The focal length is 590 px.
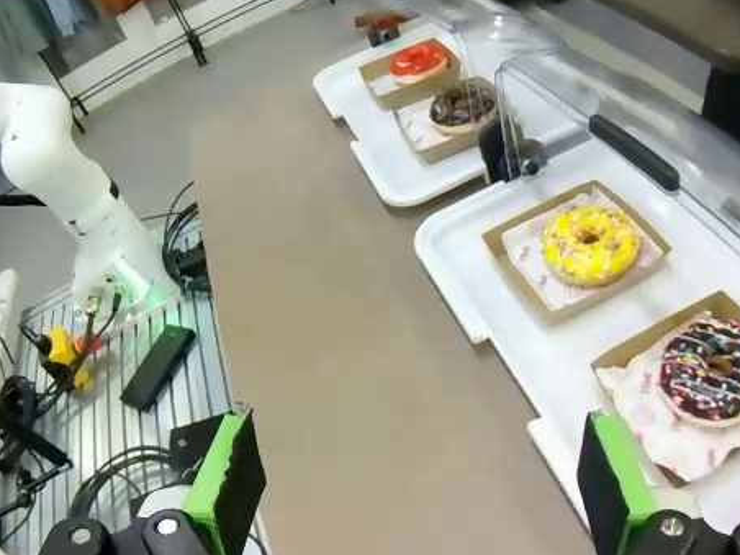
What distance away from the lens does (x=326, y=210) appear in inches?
30.28

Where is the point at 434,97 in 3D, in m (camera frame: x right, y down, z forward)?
(0.095, -0.267, 0.849)

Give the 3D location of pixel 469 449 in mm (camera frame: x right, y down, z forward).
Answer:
(82, 145, 481)

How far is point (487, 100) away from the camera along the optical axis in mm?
773

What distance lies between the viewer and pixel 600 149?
65.8cm

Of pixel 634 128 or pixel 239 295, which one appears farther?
pixel 239 295

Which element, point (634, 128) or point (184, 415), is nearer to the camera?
point (634, 128)

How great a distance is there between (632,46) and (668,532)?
9.045 ft

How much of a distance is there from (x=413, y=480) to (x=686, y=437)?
0.226 meters

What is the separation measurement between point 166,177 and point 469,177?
240.0cm

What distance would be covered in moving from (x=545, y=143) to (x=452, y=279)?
0.640 ft

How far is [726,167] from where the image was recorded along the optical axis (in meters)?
0.355

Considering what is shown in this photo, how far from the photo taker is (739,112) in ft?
2.013

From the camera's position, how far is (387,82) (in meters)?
0.922

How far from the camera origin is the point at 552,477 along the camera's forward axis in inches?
17.26

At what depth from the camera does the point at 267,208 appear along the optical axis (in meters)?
0.819

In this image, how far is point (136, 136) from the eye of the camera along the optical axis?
331.7cm

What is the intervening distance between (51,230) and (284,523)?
2.991 m

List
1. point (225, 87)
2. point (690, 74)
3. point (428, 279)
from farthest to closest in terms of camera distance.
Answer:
point (225, 87)
point (690, 74)
point (428, 279)

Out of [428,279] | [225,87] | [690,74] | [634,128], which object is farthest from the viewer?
[225,87]

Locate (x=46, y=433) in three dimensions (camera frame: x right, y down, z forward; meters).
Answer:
(-0.539, 0.260, 0.866)

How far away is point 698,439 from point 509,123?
359 mm

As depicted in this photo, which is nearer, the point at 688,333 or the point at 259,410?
the point at 688,333
